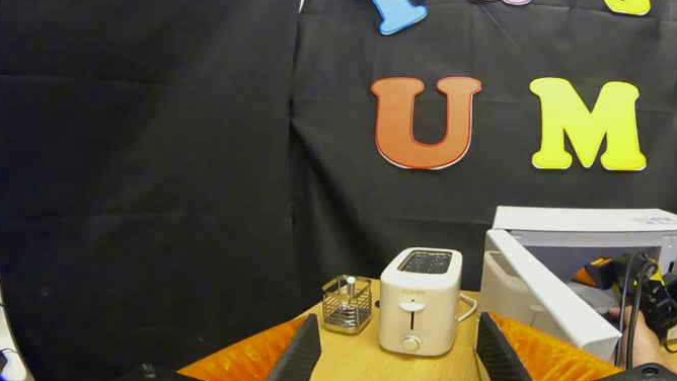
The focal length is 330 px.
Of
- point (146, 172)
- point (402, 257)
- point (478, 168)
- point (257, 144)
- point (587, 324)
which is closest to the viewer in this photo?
point (587, 324)

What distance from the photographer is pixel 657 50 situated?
0.516 m

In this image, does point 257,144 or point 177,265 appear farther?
point 257,144

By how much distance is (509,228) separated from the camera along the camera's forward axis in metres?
0.420

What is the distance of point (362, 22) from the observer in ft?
2.988

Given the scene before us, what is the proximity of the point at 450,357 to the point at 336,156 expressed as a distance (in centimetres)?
66.4

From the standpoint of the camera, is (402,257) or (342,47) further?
(342,47)

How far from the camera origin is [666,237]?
28.4 cm

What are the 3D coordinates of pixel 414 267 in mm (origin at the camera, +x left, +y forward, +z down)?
(-118, 500, 142)

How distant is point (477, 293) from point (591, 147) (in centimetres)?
53.0

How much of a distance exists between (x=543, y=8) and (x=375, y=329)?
1076mm

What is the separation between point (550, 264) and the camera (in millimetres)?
385

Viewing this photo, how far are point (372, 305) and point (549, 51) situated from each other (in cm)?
89.7

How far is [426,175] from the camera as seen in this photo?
2.737 feet

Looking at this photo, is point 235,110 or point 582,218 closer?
point 582,218

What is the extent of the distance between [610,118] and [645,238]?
52.5cm

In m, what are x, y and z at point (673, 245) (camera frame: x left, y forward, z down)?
(-0.477, 0.274, 0.103)

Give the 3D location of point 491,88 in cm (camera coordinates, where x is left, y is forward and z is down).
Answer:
(-40.4, 76.9, -31.9)

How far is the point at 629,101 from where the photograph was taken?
1.928 feet

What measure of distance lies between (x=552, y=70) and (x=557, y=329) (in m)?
0.855

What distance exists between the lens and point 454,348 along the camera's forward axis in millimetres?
460

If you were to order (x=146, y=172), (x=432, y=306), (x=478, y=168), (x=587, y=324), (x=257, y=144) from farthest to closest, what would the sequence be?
(x=257, y=144), (x=478, y=168), (x=146, y=172), (x=432, y=306), (x=587, y=324)

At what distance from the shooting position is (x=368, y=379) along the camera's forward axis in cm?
39.8
